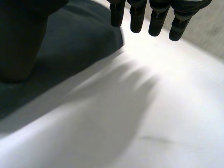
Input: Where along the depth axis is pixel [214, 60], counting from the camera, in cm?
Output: about 47.4 cm
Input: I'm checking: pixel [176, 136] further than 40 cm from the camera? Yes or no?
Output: no
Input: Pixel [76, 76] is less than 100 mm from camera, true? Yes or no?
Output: no
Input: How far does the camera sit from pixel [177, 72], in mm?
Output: about 289 mm
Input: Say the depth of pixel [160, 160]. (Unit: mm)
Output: about 130 mm
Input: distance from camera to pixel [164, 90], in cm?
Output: about 22.2 cm
